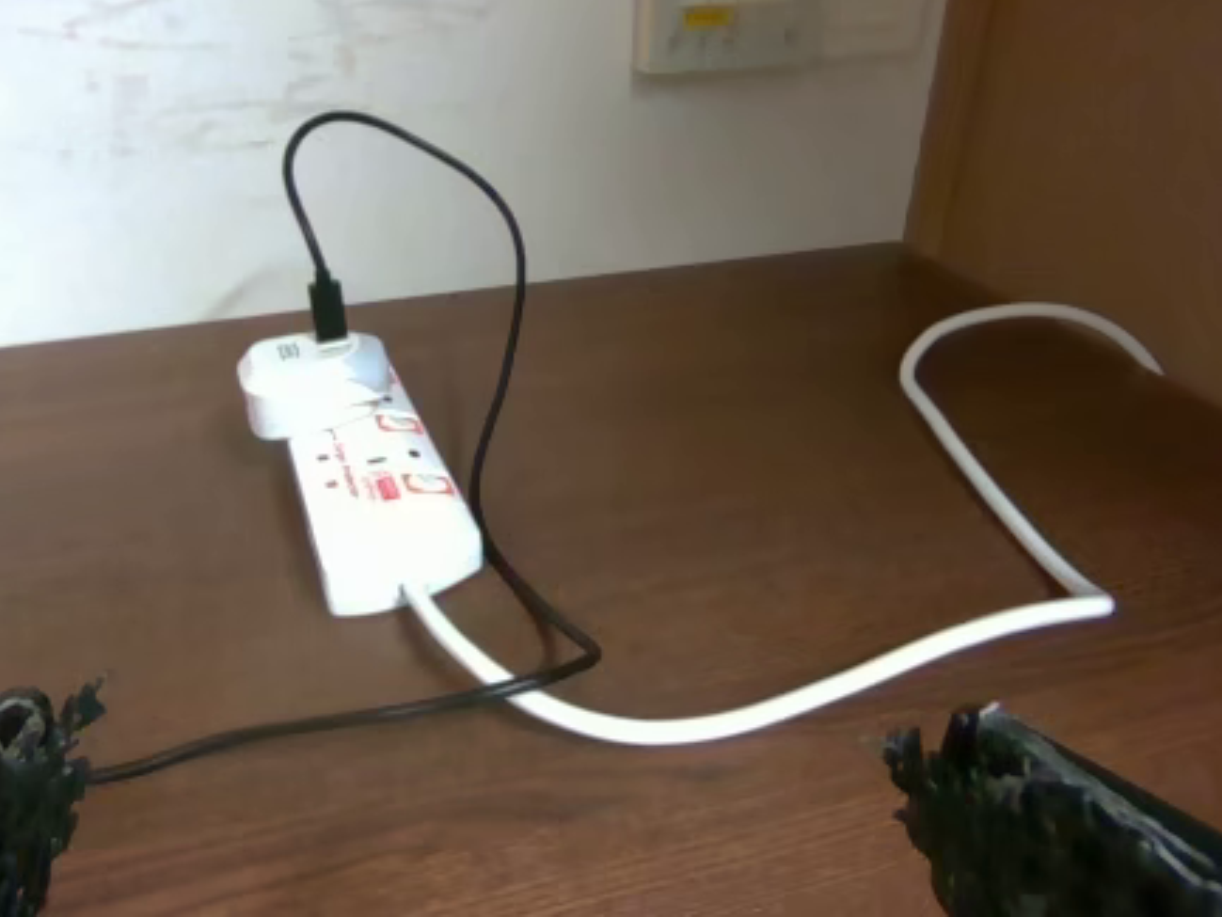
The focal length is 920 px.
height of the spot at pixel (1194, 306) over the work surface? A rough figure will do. 5 cm.
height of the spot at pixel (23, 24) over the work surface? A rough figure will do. 19 cm.
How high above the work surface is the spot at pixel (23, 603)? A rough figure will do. 0 cm.
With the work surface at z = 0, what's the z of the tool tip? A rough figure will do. 18 cm.
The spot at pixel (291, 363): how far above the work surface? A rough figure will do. 6 cm.
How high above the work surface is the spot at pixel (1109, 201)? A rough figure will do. 8 cm.
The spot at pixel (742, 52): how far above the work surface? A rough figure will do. 15 cm.
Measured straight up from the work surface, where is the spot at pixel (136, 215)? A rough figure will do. 8 cm.
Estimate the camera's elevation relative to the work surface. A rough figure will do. 25 cm.
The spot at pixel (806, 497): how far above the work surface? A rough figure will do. 0 cm.
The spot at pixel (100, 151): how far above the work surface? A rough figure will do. 12 cm.
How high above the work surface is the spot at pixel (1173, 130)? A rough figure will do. 13 cm.
